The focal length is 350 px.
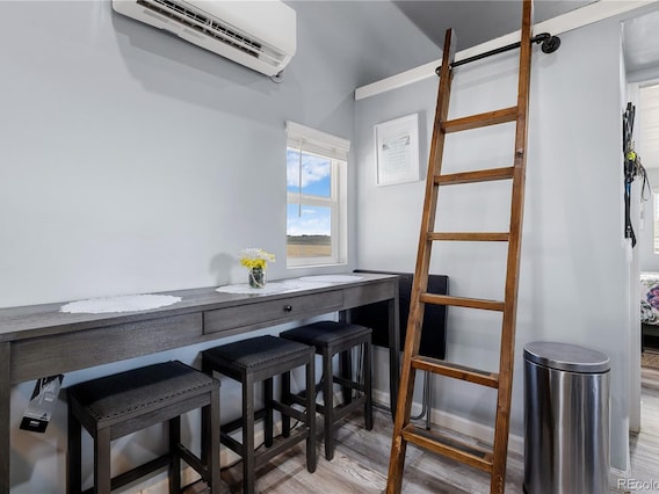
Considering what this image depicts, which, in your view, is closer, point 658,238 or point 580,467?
point 580,467

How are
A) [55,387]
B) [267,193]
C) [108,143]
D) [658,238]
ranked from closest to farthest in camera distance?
[55,387] < [108,143] < [267,193] < [658,238]

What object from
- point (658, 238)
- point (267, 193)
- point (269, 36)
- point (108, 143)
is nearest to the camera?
point (108, 143)

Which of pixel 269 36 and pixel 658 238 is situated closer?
pixel 269 36

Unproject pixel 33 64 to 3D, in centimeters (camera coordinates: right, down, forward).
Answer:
(-110, -68, 126)

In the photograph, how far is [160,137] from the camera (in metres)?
1.60

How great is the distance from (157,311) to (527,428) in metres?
1.72

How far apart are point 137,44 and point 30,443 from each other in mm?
1661

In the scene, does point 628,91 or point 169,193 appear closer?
point 169,193

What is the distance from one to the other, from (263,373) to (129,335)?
661 mm

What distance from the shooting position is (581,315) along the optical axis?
1.79 m

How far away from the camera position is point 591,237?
1.77 meters

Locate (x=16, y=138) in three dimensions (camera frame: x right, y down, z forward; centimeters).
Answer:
(-113, -39, 123)

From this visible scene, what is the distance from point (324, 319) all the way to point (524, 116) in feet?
5.61

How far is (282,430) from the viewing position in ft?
6.82

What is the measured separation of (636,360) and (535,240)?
3.51ft

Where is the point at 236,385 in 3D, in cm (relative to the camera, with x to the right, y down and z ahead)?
(-51, 76, 189)

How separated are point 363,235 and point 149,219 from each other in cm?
157

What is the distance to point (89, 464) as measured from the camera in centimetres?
137

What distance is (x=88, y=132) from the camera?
1.39 m

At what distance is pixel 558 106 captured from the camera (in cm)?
186

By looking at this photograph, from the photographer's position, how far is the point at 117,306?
1.20 m

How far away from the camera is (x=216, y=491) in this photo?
1342 mm
